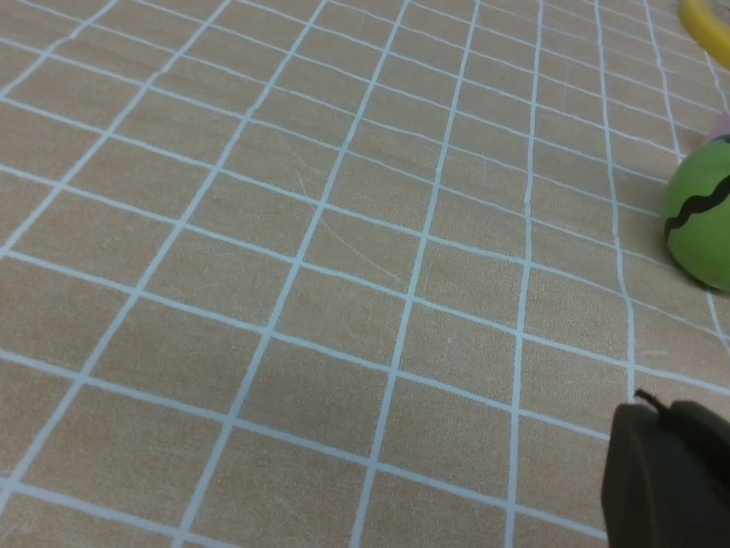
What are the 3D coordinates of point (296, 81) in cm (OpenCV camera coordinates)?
(-3.7, -10.3, 37.0)

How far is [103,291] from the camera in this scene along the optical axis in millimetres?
242

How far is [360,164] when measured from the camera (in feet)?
1.09

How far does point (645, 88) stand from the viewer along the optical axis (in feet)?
1.56

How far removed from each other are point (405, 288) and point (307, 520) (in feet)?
0.35

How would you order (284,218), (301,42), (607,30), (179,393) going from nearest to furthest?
(179,393), (284,218), (301,42), (607,30)

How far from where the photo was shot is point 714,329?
31.3 cm

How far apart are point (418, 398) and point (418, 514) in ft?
0.14

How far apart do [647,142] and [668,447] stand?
36.7 cm

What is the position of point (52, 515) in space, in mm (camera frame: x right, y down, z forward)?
(-84, 65, 188)

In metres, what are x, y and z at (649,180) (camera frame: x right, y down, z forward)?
(0.164, -0.054, 0.392)

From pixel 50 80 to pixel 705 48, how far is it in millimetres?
494

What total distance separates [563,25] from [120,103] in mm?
346

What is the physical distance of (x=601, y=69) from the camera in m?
0.48

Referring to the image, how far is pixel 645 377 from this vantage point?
0.918ft

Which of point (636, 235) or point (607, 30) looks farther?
point (607, 30)

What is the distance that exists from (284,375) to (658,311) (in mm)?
180

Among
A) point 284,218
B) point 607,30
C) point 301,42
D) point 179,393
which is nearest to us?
point 179,393

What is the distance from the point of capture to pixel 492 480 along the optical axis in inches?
9.02

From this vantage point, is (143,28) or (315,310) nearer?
(315,310)

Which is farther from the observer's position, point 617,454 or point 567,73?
point 567,73

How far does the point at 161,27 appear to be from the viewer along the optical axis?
37.0 centimetres

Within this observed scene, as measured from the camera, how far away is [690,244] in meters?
0.32
